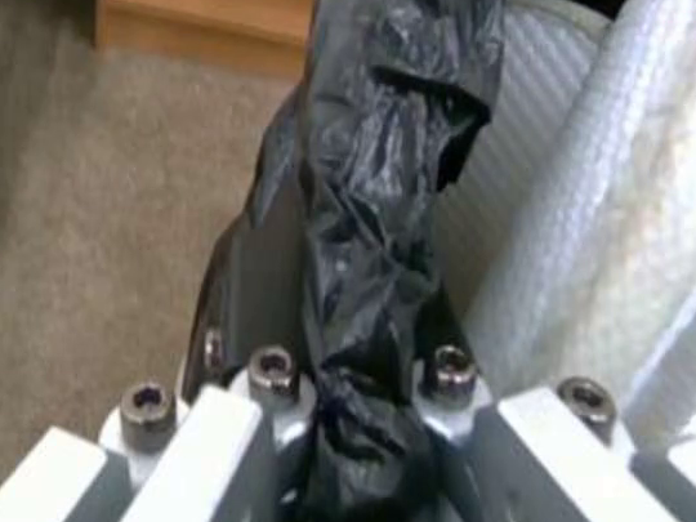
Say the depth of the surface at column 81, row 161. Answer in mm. 732 millimeters
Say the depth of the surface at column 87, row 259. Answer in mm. 677 millimeters
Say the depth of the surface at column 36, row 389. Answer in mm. 594 millimeters
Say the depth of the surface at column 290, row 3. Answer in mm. 895 millimeters
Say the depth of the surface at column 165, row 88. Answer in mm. 833 millimeters
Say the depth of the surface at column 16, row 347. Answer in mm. 605 millimeters
